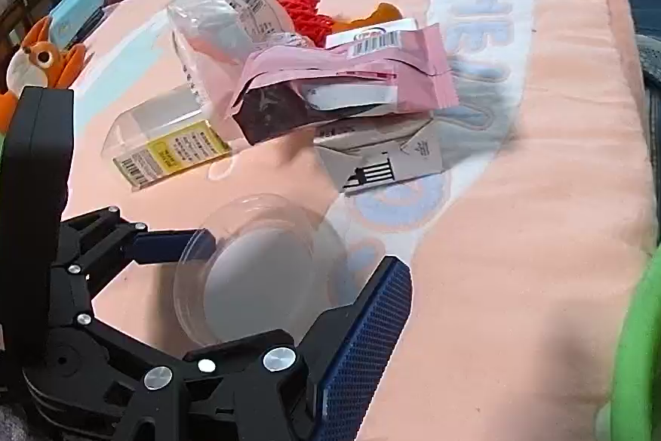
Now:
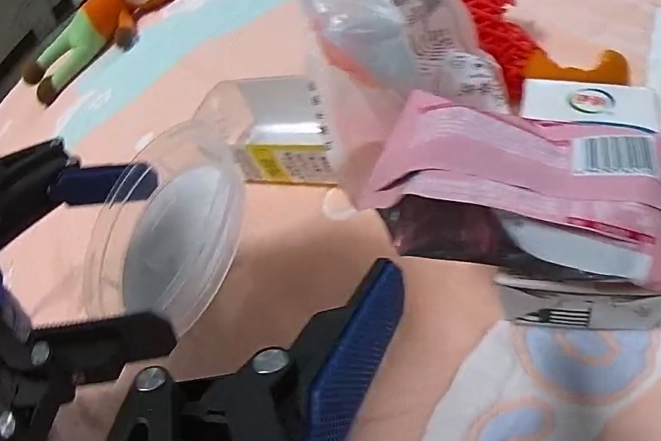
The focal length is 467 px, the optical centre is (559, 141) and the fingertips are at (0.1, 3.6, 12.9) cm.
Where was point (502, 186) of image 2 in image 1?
[299, 70]
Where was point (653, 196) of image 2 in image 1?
[395, 55]
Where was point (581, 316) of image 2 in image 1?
[385, 169]
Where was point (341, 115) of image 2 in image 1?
[207, 81]
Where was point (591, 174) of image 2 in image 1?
[357, 56]
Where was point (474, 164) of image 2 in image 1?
[282, 66]
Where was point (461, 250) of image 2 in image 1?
[283, 123]
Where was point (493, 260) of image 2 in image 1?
[307, 125]
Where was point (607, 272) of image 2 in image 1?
[370, 103]
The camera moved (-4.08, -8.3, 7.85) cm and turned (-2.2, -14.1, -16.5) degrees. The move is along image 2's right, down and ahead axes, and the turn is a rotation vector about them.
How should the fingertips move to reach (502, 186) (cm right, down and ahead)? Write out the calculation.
In image 1: (299, 70)
Lens distortion: too large to triangulate
Estimated depth ≈ 14.2 cm
Right of the camera = (x − centre x) × depth ÷ focal length = (502 − 559) × 14.2 ÷ 467 = -1.7 cm
Down from the camera = (y − centre y) × depth ÷ focal length = (186 − 141) × 14.2 ÷ 467 = 1.4 cm
Offset = (right, down, depth) − fingertips = (-1.7, 1.4, 14.2) − (0.1, 3.6, 12.9) = (-1.8, -2.2, 1.3) cm
Between the fingers? no
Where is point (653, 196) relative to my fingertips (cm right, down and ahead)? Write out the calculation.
In image 1: (395, 55)
Lens distortion: small
With the camera's turn undone = (395, 55) rotated by (2.2, 14.1, 16.5) degrees = (546, 15)
Parallax in y = 15 − 196 = -181 px
Pixels from centre = 15 − 141 = -126 px
Depth = (focal length × move down − pixels from centre × move ahead) ÷ parallax = (467 × (-8.3) − (-126) × 7.85) ÷ (-181) = (-3876.1 − (-989.1)) ÷ (-181) = -2887 ÷ (-181) = 16.0 cm
Right of the camera = (x − centre x) × depth ÷ focal length = (653 − 559) × 16.0 ÷ 467 = 3.2 cm
Down from the camera = (y − centre y) × depth ÷ focal length = (196 − 141) × 16.0 ÷ 467 = 1.9 cm
Offset = (right, down, depth) − fingertips = (3.2, 1.9, 16.0) − (0.1, 3.6, 12.9) = (3.1, -1.7, 3.1) cm
Between the fingers? no
